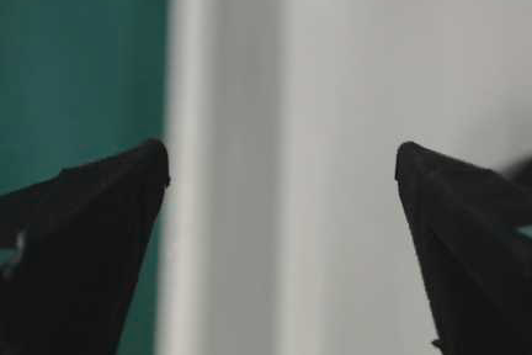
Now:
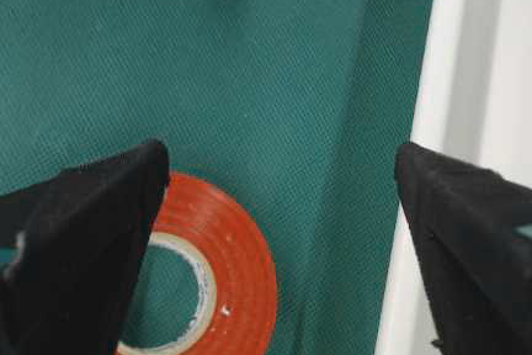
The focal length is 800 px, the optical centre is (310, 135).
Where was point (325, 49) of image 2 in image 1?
[82, 58]
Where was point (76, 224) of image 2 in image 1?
on the gripper
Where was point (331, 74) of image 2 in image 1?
[92, 84]
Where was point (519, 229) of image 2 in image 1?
on the gripper
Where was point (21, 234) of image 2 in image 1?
on the gripper
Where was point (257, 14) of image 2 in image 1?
[0, 32]
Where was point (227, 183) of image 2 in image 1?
out of view
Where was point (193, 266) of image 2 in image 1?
out of view
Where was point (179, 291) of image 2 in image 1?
out of view
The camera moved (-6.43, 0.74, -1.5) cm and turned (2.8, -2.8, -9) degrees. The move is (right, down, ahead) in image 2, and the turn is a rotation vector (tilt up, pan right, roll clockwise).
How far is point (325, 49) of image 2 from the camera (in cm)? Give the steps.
Same point in image 1: (82, 58)
Lens distortion: small
Corrected for the turn = (82, 58) rotated by (-2.8, 2.8, 9) degrees = (136, 67)
Parallax in x = 136 - 325 = -189 px
Pixels from centre = 136 - 310 = -174 px
Depth = (focal length * move right - pixels from centre * move ahead) / parallax = (800 * (-6.43) - (-174) * (-1.5)) / (-189) = (-5144 - 261) / (-189) = -5405 / (-189) = 28.6 cm
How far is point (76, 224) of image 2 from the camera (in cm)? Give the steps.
Same point in image 1: it moves with the camera, so can't triangulate
Depth ~ 10.7 cm
